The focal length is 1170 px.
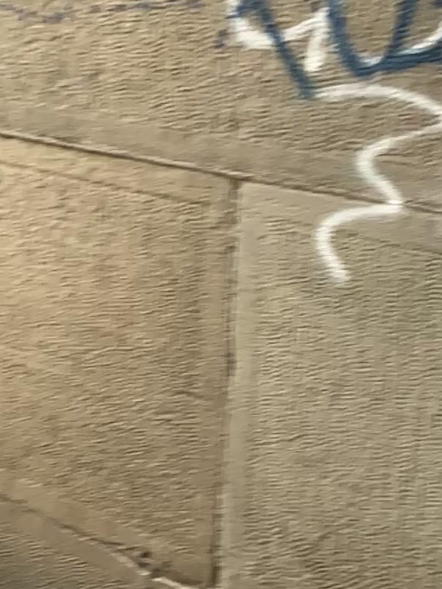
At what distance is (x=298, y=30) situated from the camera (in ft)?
6.84

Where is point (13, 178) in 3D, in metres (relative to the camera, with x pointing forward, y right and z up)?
(2.65, -0.47, 0.26)

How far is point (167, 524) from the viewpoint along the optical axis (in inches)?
99.8

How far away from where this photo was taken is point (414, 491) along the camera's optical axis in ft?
6.92

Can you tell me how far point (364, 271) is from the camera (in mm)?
2092

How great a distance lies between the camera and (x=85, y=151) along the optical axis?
8.17 ft

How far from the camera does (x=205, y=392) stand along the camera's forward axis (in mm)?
2396

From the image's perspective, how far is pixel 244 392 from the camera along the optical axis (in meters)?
2.32

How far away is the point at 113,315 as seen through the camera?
2.52 meters

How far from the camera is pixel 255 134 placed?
2195 millimetres
